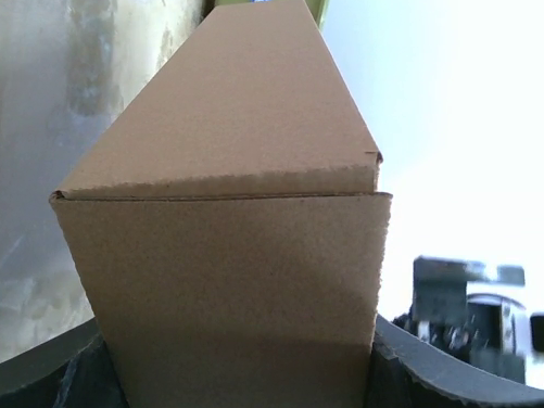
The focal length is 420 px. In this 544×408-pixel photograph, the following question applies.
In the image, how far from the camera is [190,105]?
109 mm

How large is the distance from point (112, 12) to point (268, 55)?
19.7cm

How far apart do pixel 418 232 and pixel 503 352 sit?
54.0 cm

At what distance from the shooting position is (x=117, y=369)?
99 mm

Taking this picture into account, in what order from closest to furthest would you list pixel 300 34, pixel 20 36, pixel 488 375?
pixel 488 375 < pixel 300 34 < pixel 20 36

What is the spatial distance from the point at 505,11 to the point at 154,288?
38.54 inches

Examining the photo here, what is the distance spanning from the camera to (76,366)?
0.261 ft

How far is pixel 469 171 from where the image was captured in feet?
2.891

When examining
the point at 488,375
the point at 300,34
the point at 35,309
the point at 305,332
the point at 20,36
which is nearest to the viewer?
the point at 488,375

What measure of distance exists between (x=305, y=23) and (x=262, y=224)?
0.463ft

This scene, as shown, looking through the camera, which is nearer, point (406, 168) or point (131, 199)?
point (131, 199)

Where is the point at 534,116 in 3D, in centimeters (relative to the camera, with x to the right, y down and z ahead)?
(53.2, -17.7, 86.0)

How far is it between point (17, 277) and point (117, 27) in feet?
0.613

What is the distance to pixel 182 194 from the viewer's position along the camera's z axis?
0.255 feet

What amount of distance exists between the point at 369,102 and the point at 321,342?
834 millimetres

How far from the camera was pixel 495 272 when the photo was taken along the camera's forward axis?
38.1 cm

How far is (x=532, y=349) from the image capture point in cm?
38.9

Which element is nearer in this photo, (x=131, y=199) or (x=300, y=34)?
(x=131, y=199)

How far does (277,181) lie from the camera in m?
0.076

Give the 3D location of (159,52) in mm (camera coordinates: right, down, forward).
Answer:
(-113, -151, 428)

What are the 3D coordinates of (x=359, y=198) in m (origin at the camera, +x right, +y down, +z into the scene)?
(0.016, -0.001, 0.076)

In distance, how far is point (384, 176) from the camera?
88.9 centimetres

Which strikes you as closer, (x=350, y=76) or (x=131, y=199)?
(x=131, y=199)
